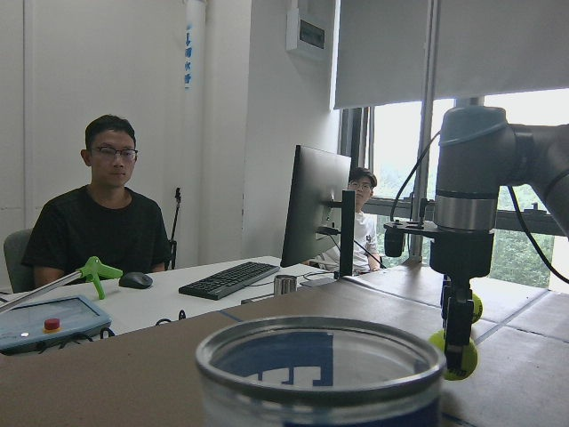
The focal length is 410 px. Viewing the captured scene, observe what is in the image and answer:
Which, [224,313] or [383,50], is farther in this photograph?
[383,50]

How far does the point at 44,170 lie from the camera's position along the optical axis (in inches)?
93.63

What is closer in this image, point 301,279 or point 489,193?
point 489,193

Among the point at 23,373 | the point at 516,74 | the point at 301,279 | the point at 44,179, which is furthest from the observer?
the point at 44,179

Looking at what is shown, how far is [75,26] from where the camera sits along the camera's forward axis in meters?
2.389

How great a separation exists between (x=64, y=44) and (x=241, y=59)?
3.320 feet

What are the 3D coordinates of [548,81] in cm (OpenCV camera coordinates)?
(135.3, -69.2, 211.7)

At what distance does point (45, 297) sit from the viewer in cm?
111.0

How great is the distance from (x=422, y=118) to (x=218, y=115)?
5.209 feet

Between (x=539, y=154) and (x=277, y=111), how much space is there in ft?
7.420

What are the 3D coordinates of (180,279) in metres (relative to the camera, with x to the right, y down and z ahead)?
(-0.360, 0.221, 1.433)

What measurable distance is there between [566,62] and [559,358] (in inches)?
77.50

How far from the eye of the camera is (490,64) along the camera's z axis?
7.536 ft

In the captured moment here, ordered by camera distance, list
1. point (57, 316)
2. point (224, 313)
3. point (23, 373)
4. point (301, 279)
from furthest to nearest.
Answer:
point (301, 279) > point (57, 316) > point (224, 313) > point (23, 373)

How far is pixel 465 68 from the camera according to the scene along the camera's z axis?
7.825 ft

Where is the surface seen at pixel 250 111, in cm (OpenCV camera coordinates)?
(-20.8, -62.5, 248.1)

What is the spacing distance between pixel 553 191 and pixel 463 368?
25.3 centimetres

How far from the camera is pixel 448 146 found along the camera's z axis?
502 millimetres

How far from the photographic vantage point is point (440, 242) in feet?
1.679

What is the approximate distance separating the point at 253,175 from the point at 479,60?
4.776 ft

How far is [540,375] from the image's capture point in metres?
0.604

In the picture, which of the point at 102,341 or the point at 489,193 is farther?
the point at 102,341

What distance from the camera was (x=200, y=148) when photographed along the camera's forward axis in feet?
8.971
